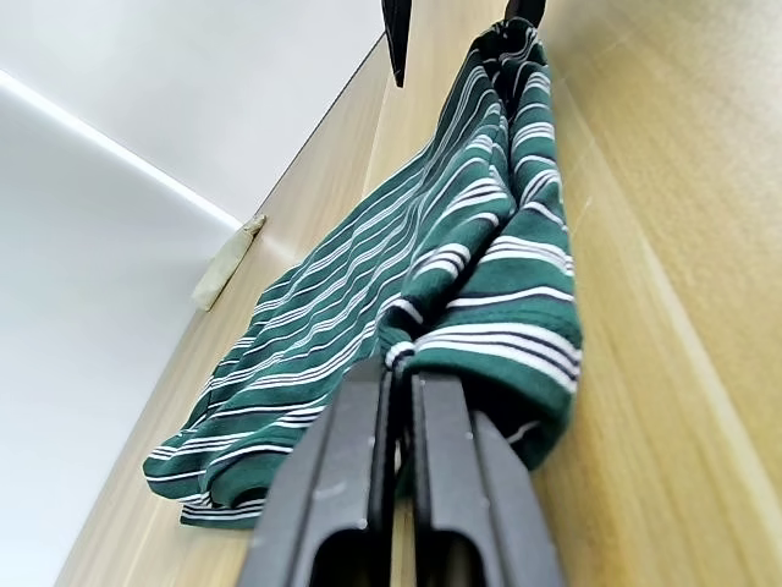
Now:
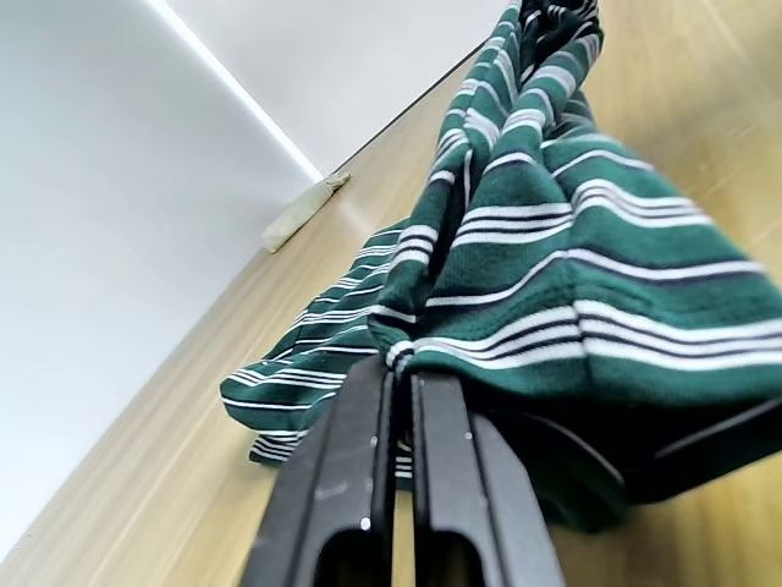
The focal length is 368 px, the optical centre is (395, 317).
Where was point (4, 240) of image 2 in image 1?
out of view
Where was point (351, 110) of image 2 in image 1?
[251, 154]
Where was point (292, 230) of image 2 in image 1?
[222, 283]
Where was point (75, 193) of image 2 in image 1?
out of view
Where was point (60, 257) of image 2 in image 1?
out of view
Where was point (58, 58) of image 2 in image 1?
out of view
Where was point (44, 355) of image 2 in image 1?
out of view
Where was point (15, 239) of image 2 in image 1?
out of view
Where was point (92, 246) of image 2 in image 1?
out of view
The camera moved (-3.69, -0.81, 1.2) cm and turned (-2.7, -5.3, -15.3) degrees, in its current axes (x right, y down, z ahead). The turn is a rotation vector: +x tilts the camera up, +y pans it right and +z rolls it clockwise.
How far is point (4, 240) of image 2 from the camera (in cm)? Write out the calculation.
Same point in image 1: out of view, so can't triangulate
Depth by eye ≈ 50.9 cm
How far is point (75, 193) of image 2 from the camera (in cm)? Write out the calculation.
Same point in image 1: out of view, so can't triangulate
Depth by eye ≈ 59.0 cm
